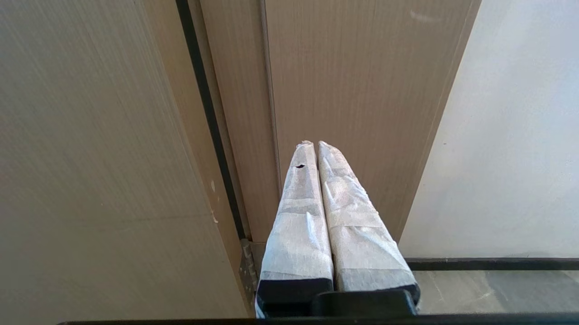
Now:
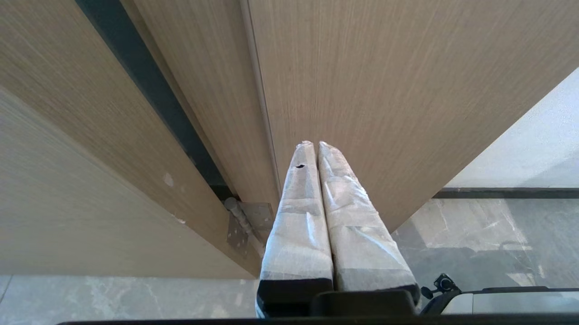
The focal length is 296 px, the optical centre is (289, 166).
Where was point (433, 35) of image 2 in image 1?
[358, 88]
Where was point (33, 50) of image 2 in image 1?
[182, 87]
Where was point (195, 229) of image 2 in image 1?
[222, 236]
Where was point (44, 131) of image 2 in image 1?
[173, 123]
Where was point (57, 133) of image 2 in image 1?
[178, 125]
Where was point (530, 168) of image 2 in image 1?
[501, 234]
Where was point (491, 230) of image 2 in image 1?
[485, 301]
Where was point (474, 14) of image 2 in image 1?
[373, 78]
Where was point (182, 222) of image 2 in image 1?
[216, 221]
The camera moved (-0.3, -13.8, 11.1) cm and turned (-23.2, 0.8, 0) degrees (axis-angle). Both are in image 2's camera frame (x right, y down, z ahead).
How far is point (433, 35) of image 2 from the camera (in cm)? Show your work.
Match in image 1: (358, 88)
Lens distortion: small
With the camera's turn undone = (358, 88) rotated by (23.2, -0.8, 0) degrees = (369, -64)
Shift in y = -64 - 35 = -99 px
Pixels from centre = -64 - 166 = -230 px
Depth = (focal length * move down - pixels from centre * move ahead) / shift = (296 * (-13.8) - (-230) * 11.1) / (-99) = (-4084.8 - (-2553)) / (-99) = -1531.8 / (-99) = 15.5 cm
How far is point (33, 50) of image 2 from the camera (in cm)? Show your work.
Match in image 1: (182, 87)
Lens distortion: small
With the camera's turn undone = (182, 87) rotated by (23.2, -0.8, 0) degrees = (152, -68)
Shift in x = 152 - 33 = 119 px
Pixels from centre = 152 - 289 = -137 px
Depth = (focal length * move right - pixels from centre * move ahead) / shift = (296 * (-0.3) - (-137) * 11.1) / 119 = (-88.8 - (-1520.7)) / 119 = 1431.9 / 119 = 12.0 cm
